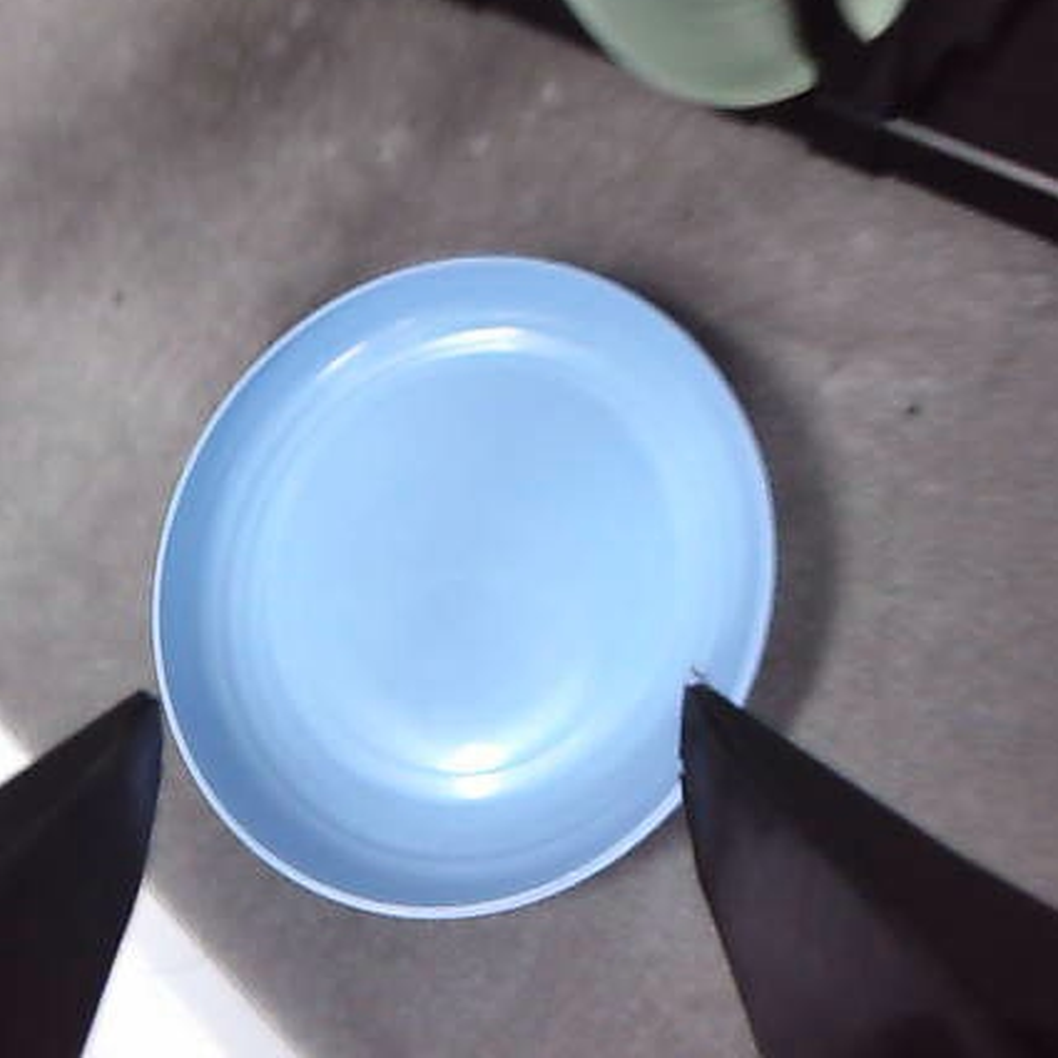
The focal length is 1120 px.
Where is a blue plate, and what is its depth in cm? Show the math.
Position in the image: (469, 573)
Opposite edges: (285, 875), (638, 297)
Size in pixels = √((638 - 285)² + (875 - 297)²) = 677 px
Physical size ≈ 19.8 cm
Distance = focal length · physical size / size in pixels = 1120 · 19.8 / 677 = 32.8 cm
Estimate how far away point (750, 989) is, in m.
0.102
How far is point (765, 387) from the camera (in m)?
0.337
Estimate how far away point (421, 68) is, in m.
0.427
